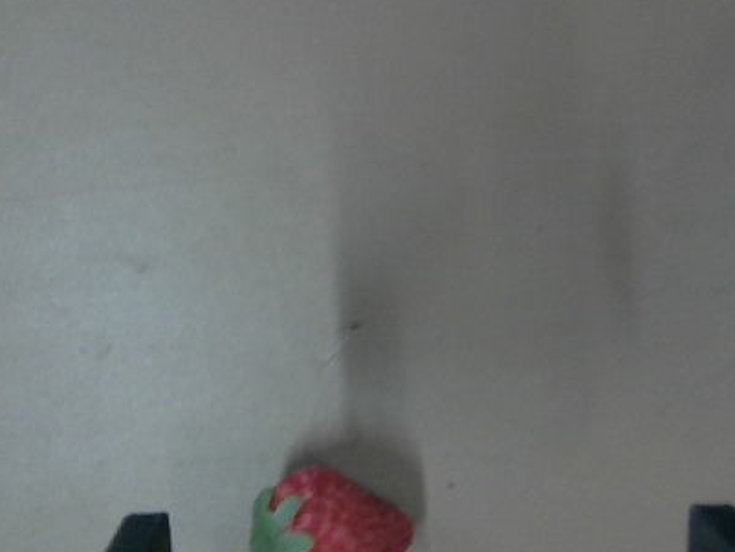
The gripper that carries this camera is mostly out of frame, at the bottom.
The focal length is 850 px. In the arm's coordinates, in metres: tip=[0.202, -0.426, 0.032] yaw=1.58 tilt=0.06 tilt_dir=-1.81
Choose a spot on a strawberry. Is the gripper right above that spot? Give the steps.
Strawberry: pixel (330, 543)
Going straight down, the gripper lands at: (423, 454)
Gap right in the picture ~ -0.019 m
Gap up in the picture ~ -0.011 m
Picture right, in the arm's axes = (cos(yaw), sin(yaw)) = (cos(1.58), sin(1.58)) = (-0.009, 1.000)
Picture up, in the arm's axes = (-sin(yaw), cos(yaw)) = (-1.000, -0.009)
Move = gap right * picture right + gap up * picture up = -0.019 * (-0.009, 1.000) + (-0.011) * (-1.000, -0.009) = (0.011, -0.019) m
Goal = tip + move = (0.202, -0.426) + (0.011, -0.019) = (0.213, -0.445) m
Distance to move = sqrt(0.011**2 + (-0.019)**2) = 0.022 m
Lined up (within 0.02 m)? 0.022 >= 0.02, so no
